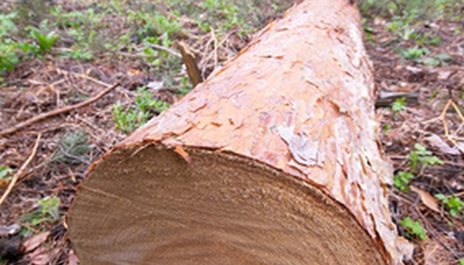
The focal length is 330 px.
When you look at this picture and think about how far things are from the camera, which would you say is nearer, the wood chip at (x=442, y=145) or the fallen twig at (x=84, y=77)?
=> The wood chip, it seems.
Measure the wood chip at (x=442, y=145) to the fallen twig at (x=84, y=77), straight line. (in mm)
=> Looks like 678 millimetres.
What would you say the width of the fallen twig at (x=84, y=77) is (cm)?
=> It's about 0.8 centimetres across.
